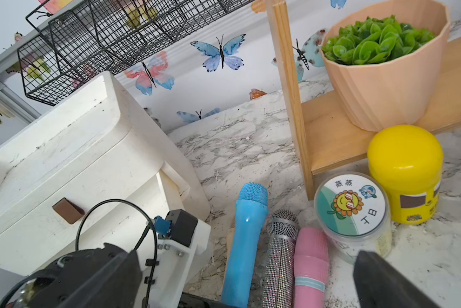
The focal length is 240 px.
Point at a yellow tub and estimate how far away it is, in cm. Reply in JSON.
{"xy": [406, 168], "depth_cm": 25.6}
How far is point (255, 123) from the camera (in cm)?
61.5
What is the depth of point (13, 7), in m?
0.556
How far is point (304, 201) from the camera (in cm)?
41.1
